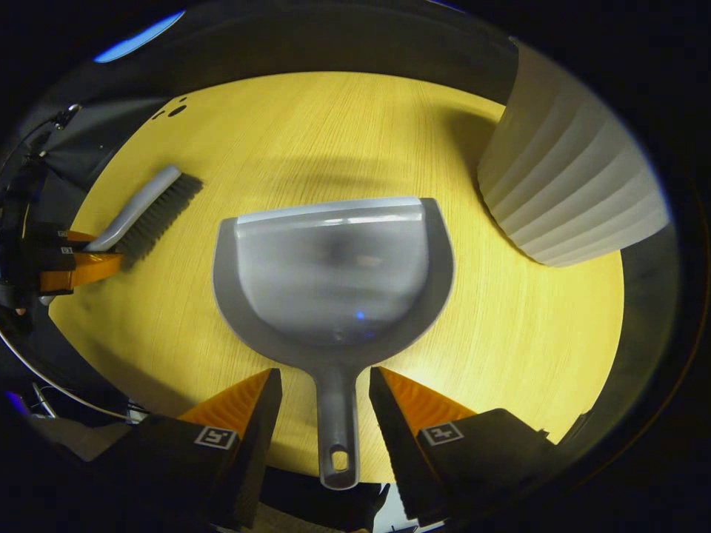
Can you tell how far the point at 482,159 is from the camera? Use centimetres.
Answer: around 21 centimetres
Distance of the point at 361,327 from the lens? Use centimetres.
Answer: around 18 centimetres
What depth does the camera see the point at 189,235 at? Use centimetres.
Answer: around 21 centimetres
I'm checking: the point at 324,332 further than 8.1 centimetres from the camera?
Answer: yep
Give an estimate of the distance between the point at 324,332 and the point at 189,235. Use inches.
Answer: around 7 inches
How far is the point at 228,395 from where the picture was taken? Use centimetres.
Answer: around 9 centimetres
